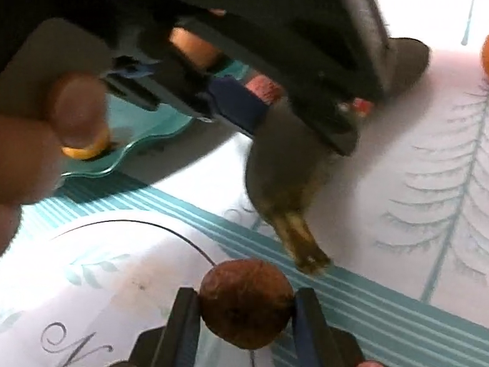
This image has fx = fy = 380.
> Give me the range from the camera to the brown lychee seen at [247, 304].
0.112 m
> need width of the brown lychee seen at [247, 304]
0.030 m
